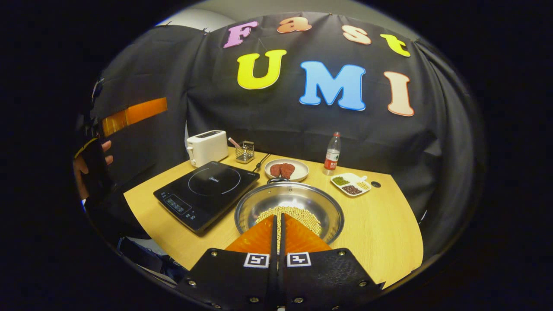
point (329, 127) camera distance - 67 cm
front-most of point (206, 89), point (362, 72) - point (362, 72)
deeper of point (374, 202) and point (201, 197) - point (374, 202)
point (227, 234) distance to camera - 28 cm
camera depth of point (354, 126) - 61 cm
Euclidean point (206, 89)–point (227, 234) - 102 cm
